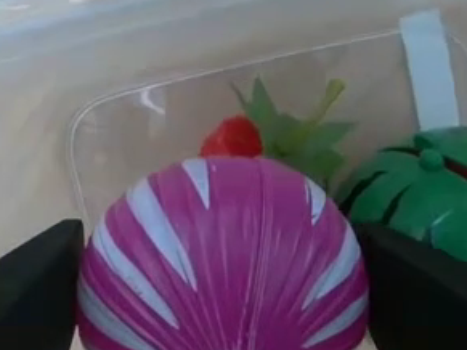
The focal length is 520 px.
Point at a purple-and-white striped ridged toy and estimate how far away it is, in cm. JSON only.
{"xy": [223, 280], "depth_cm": 8.2}
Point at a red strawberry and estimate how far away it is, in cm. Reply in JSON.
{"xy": [233, 142], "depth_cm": 15.3}
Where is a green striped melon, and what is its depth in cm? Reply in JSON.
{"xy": [466, 187], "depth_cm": 11.2}
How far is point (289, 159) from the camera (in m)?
0.159
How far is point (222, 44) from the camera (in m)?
0.156
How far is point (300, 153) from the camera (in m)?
0.159
